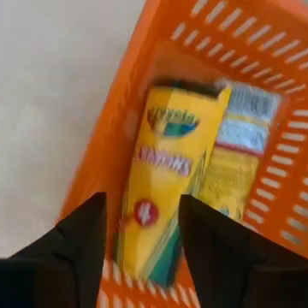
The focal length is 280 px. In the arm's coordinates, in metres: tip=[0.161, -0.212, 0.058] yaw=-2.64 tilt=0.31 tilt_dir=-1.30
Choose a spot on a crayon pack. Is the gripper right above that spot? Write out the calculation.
Crayon pack: pixel (168, 172)
Going straight down, the gripper lands at: (127, 189)
Error right in the image ≈ 0.021 m
Error up in the image ≈ 0.011 m
Image right, in the arm's axes = (cos(yaw), sin(yaw)) = (cos(-2.64), sin(-2.64)) = (-0.877, -0.481)
Image up, in the arm's axes = (-sin(yaw), cos(yaw)) = (0.481, -0.877)
Move = error right · image right + error up · image up = 0.021 · (-0.877, -0.481) + 0.011 · (0.481, -0.877) = (-0.013, -0.020) m
Goal = tip + move = (0.161, -0.212) + (-0.013, -0.020) = (0.148, -0.232) m
Length of the move = √((-0.013)² + (-0.020)²) = 0.024 m
Lined up (within 0.02 m)? 0.024 ≥ 0.02, so no
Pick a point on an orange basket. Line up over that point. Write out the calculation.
Orange basket: pixel (250, 103)
Going straight down, the gripper lands at: (127, 189)
Error right in the image ≈ 0.074 m
Error up in the image ≈ 0.050 m
Image right, in the arm's axes = (cos(yaw), sin(yaw)) = (cos(-2.64), sin(-2.64)) = (-0.877, -0.481)
Image up, in the arm's axes = (-sin(yaw), cos(yaw)) = (0.481, -0.877)
Move = error right · image right + error up · image up = 0.074 · (-0.877, -0.481) + 0.050 · (0.481, -0.877) = (-0.041, -0.079) m
Goal = tip + move = (0.161, -0.212) + (-0.041, -0.079) = (0.120, -0.291) m
Length of the move = √((-0.041)² + (-0.079)²) = 0.089 m
Lined up to begin with (within 0.02 m)? 0.089 ≥ 0.02, so no
